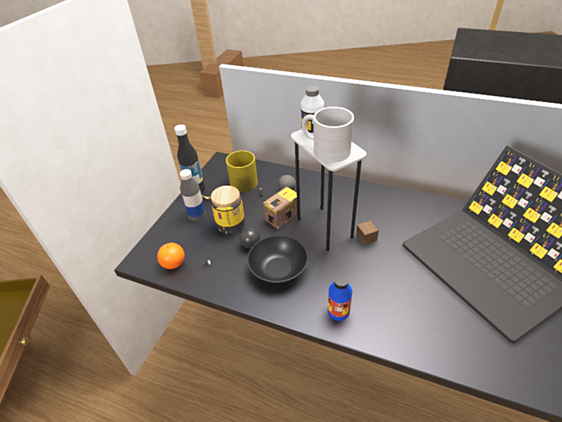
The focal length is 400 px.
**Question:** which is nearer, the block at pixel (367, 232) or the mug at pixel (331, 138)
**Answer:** When the block at pixel (367, 232) and the mug at pixel (331, 138) are compared by distance to the camera, the closer is the mug.

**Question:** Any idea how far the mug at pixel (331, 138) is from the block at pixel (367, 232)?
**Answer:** The real-world distance between the mug at pixel (331, 138) and the block at pixel (367, 232) is approximately 0.327 metres.

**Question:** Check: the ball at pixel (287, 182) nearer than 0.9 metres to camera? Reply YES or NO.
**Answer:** NO.

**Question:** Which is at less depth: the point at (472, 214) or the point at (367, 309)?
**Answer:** Of the point at (472, 214) and the point at (367, 309), the camera is closer to the point at (367, 309).

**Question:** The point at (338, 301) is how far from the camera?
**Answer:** From the viewpoint of this photo, the point at (338, 301) is 0.875 metres away.

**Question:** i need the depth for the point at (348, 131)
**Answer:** The point at (348, 131) is at a depth of 0.853 metres.

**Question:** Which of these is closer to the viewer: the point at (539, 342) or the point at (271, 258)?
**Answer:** In the comparison between the point at (539, 342) and the point at (271, 258), the closer to the camera is the point at (539, 342).

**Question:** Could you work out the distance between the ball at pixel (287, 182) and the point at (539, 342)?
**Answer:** The Euclidean distance from the ball at pixel (287, 182) to the point at (539, 342) measures 0.748 metres.

